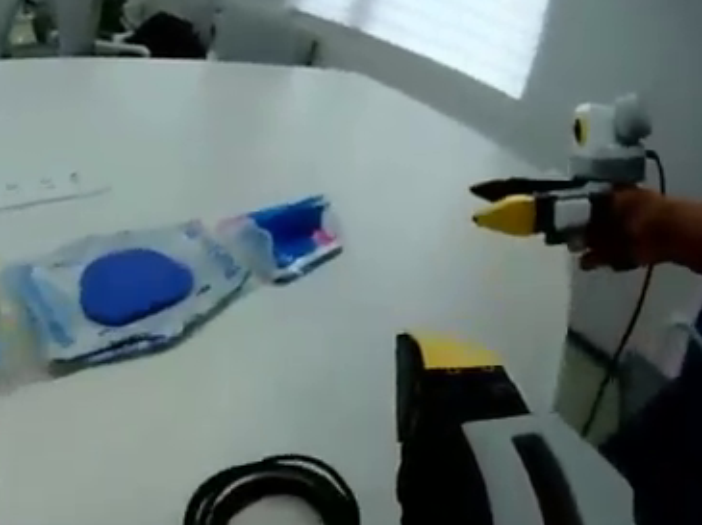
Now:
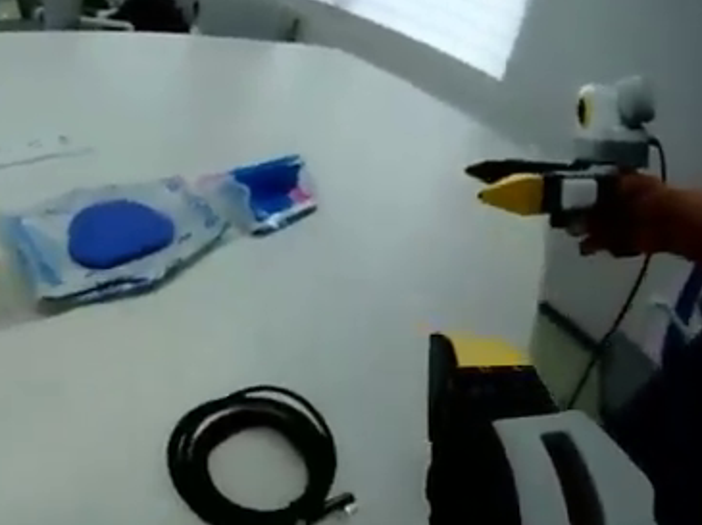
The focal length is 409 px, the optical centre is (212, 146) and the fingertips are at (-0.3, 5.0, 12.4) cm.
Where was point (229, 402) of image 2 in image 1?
[252, 469]
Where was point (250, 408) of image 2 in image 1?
[274, 475]
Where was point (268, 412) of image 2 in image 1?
[292, 479]
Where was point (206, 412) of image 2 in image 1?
[227, 479]
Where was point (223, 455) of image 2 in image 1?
[243, 523]
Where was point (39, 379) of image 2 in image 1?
[49, 445]
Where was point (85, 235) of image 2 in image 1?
[98, 288]
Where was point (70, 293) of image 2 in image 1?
[81, 354]
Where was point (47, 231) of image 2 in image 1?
[57, 284]
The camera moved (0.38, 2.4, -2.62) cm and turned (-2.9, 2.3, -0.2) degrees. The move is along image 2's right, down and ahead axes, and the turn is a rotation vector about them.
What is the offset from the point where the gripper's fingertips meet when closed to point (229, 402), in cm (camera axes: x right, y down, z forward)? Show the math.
Match in image 1: (252, 469)
Lens distortion: too large to triangulate
Depth ~ 24.4 cm
Right of the camera ~ 1.2 cm
Down from the camera ~ 17.8 cm
Offset = (right, down, depth) - fingertips = (1.2, 17.8, 24.4) - (-0.3, 5.0, 12.4) = (1.5, 12.8, 12.0) cm
Is that point where the fingertips would close? no
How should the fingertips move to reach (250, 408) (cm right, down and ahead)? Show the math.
Match in image 1: (274, 475)
Lens distortion: too large to triangulate
Depth ~ 24.4 cm
Right of the camera ~ 2.7 cm
Down from the camera ~ 18.4 cm
Offset = (right, down, depth) - fingertips = (2.7, 18.4, 24.4) - (-0.3, 5.0, 12.4) = (3.0, 13.4, 12.0) cm
Is that point where the fingertips would close? no
